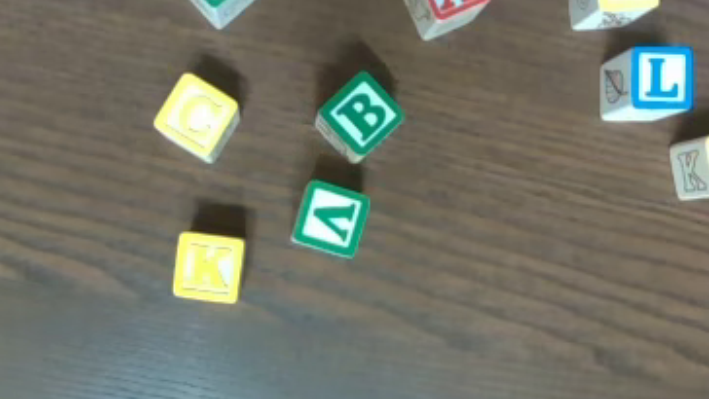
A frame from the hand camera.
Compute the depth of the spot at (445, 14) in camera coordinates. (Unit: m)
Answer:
0.311
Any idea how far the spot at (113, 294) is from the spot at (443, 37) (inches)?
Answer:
8.5
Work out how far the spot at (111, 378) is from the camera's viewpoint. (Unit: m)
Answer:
0.307
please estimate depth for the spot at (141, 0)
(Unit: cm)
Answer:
32.2
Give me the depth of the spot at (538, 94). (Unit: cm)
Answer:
34.6
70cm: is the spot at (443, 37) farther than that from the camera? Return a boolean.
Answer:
false
